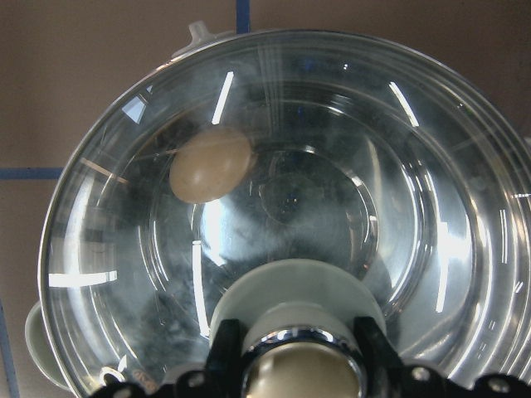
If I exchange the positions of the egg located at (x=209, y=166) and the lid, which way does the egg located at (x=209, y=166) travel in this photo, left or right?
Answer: Right.
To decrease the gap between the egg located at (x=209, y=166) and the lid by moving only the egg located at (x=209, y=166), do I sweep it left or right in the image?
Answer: Right.
